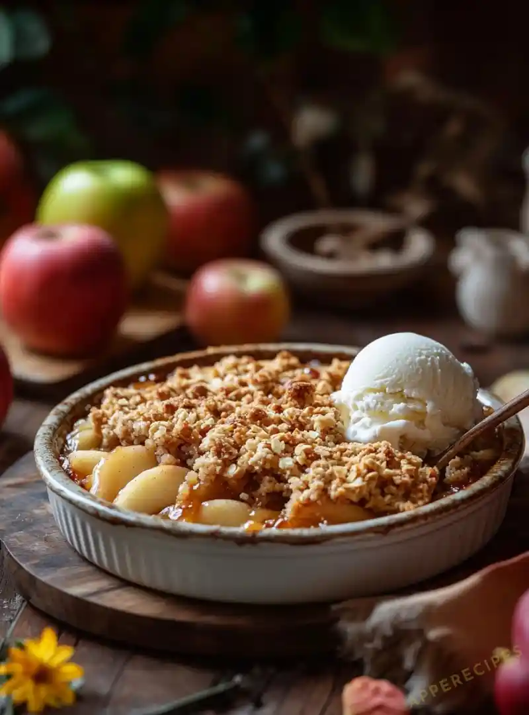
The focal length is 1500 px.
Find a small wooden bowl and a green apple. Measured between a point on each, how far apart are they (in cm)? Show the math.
Small wooden bowl: pixel (343, 273), depth: about 101.6 cm
Green apple: pixel (112, 208), depth: about 102.7 cm
Difference in the image plane: about 16.5 cm
Depth difference = 102.7 - 101.6 = 1.1 cm
Straight-line distance = sqrt(difference in the image plane^2 + depth difference^2) = sqrt(16.5^2 + 1.1^2) = 16.5 cm
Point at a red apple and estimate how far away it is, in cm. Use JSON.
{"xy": [236, 302], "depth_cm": 97.5}
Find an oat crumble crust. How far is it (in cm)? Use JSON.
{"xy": [262, 437], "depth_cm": 68.5}
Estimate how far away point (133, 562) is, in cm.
66.1
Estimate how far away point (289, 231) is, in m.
1.09
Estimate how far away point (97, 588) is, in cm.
66.8
